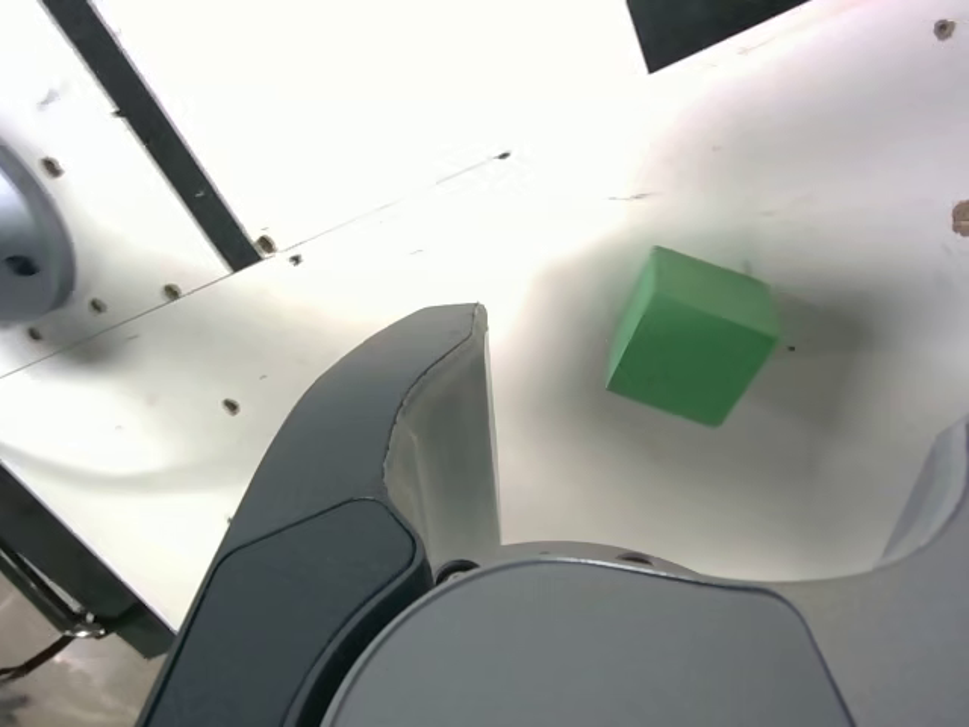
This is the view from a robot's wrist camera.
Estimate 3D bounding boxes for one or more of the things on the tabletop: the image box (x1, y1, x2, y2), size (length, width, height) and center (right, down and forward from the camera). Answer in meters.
1. green cube: [607, 247, 778, 426], [0.042, 0.039, 0.040], [0.067, -0.012, 0.200] m

